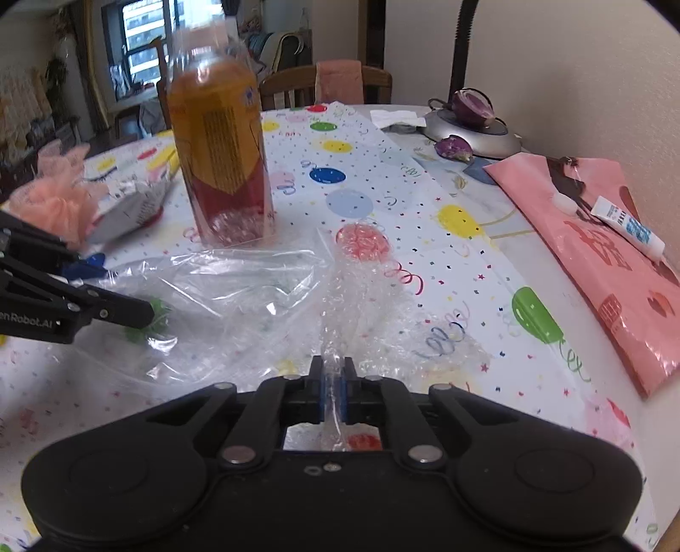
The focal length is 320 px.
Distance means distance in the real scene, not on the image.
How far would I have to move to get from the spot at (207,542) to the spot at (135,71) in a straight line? approx 530.5 centimetres
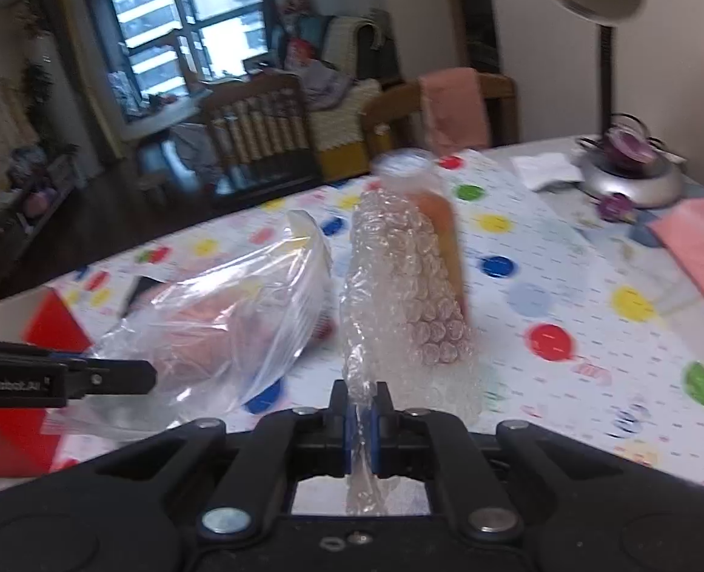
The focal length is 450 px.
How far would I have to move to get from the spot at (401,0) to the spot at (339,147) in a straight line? approx 76.0 centimetres
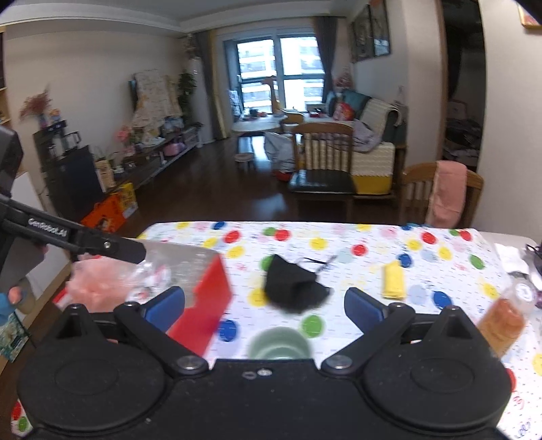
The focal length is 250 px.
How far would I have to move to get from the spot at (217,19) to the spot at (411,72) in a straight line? approx 344.0 centimetres
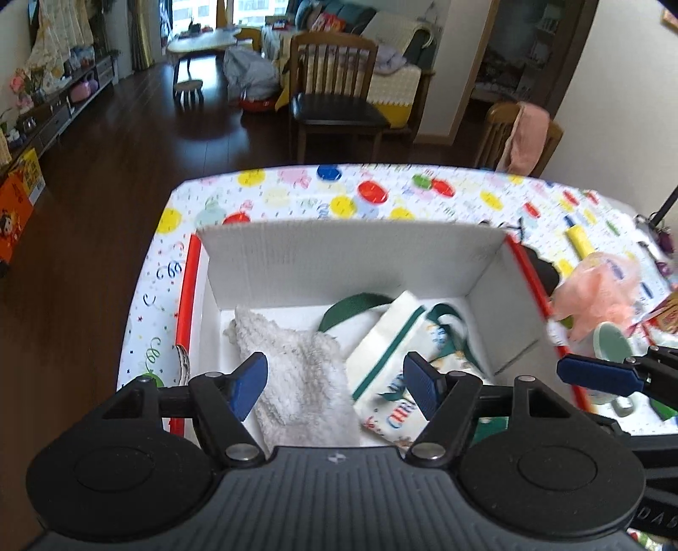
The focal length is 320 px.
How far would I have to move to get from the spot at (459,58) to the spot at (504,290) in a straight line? approx 200.1 centimetres
